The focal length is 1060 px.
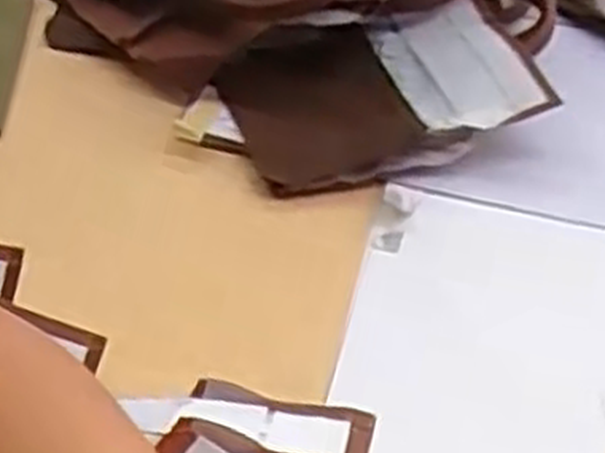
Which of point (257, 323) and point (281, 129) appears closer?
point (257, 323)

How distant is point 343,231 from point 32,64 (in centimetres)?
28.6

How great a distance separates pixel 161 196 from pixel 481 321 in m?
0.229

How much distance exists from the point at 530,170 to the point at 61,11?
388 mm

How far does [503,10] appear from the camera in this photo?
0.902m

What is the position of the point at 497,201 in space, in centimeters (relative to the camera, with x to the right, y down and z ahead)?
(13.8, -1.8, 74.3)

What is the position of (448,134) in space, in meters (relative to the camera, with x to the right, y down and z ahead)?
(0.104, -0.065, 0.751)

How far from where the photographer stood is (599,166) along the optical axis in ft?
2.576

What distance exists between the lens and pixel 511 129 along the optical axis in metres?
0.757

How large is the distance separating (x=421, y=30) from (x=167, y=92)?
206 mm

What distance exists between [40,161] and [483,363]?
0.330 meters

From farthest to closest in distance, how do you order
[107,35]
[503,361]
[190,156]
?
1. [107,35]
2. [190,156]
3. [503,361]

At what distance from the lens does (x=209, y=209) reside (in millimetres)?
710

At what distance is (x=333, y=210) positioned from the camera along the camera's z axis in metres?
0.709

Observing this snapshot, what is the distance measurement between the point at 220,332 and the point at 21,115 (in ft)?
0.755

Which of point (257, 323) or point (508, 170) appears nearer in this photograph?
point (257, 323)

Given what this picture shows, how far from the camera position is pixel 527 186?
0.758 m

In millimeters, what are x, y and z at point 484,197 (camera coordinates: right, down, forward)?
(128, -20, 742)

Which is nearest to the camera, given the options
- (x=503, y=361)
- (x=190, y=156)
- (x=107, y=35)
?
(x=503, y=361)

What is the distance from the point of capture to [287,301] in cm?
66.6

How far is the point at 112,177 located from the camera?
0.727 meters

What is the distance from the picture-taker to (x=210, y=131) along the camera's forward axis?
0.757 meters

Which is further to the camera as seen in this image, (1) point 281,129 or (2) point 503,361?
(1) point 281,129
